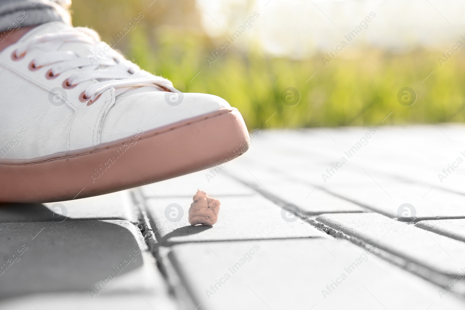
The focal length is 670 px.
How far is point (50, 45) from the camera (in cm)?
49.7
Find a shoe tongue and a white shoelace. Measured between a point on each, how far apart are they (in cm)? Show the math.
Shoe tongue: pixel (81, 52), depth: about 49.8 cm
White shoelace: pixel (90, 64), depth: about 48.6 cm
Difference across the image: about 1.5 cm
Depth difference = 49.8 - 48.6 = 1.2 cm
Total distance = sqrt(difference across the image^2 + depth difference^2) = sqrt(1.5^2 + 1.2^2) = 1.9 cm
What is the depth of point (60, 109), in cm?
46.0
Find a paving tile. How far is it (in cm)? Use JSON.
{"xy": [228, 222], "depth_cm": 45.2}
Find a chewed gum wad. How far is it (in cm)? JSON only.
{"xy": [203, 209], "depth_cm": 44.1}
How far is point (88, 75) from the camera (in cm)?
47.2
